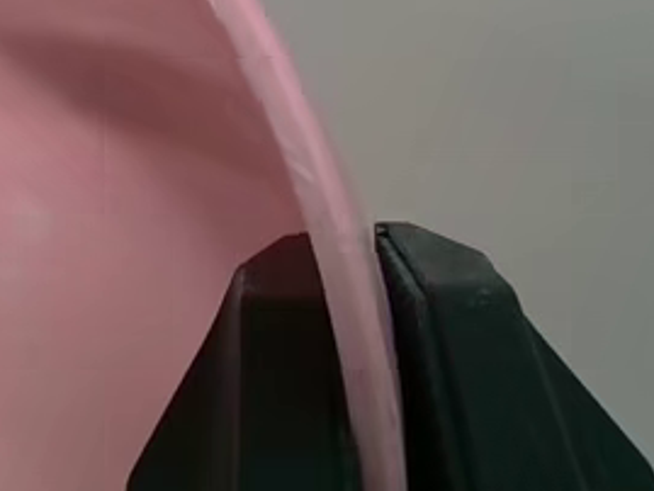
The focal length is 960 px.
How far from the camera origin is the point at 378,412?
0.069 meters

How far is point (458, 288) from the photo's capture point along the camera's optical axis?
0.238 feet

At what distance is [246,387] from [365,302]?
0.47 inches

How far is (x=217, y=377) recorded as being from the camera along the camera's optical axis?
2.69 inches

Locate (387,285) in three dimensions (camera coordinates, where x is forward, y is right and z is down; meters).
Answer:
(0.076, 0.005, 0.003)

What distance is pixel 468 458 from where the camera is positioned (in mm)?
63

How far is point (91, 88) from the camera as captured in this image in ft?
0.383

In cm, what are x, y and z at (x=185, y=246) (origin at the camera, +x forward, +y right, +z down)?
(11.7, -1.7, 0.0)

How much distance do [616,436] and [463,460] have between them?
0.012 meters

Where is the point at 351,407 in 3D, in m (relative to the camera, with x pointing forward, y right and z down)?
(0.068, 0.002, 0.011)

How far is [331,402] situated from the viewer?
66 mm

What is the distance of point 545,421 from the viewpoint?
0.066 metres

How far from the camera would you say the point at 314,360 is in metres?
0.068

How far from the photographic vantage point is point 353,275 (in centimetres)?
7.4
